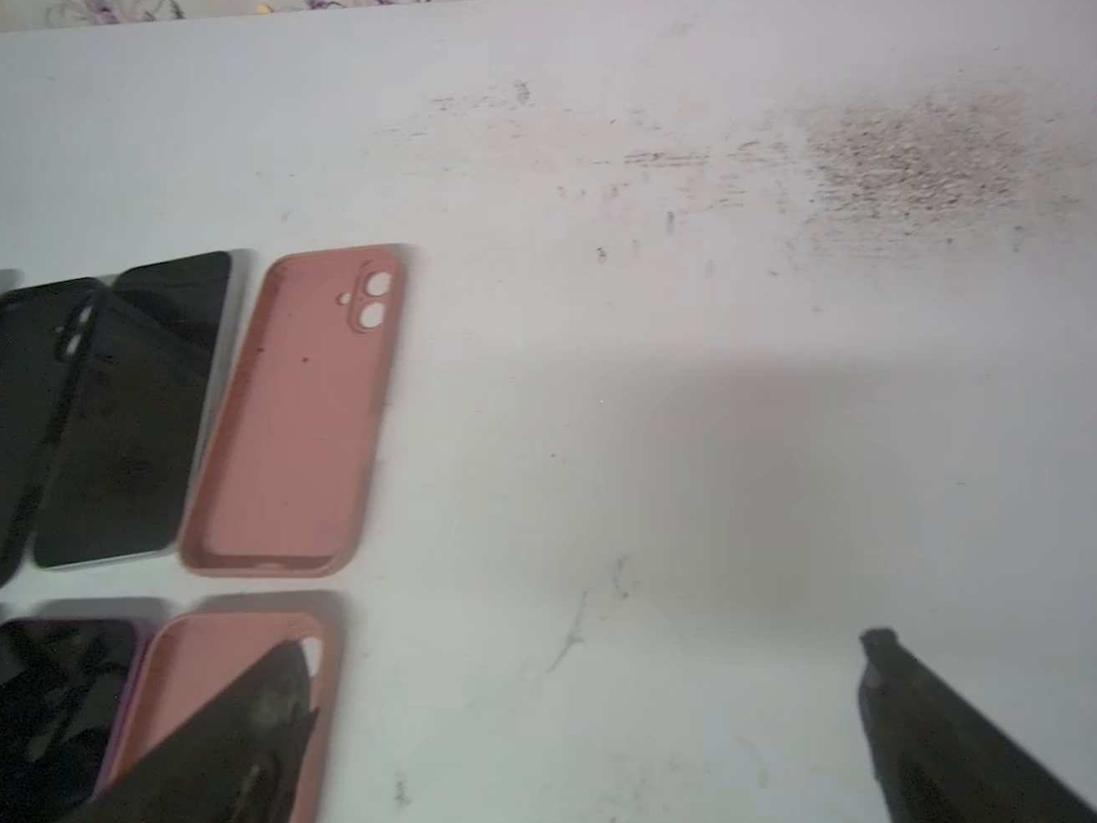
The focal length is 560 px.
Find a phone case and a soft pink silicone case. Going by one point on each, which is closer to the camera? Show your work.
Phone case: pixel (281, 497), depth ≈ 24.7 cm
Soft pink silicone case: pixel (203, 651), depth ≈ 21.9 cm
Compare the depths: 21.9 < 24.7
Closer: soft pink silicone case
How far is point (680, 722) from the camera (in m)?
0.193
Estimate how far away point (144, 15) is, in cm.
46.6
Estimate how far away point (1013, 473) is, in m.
0.217
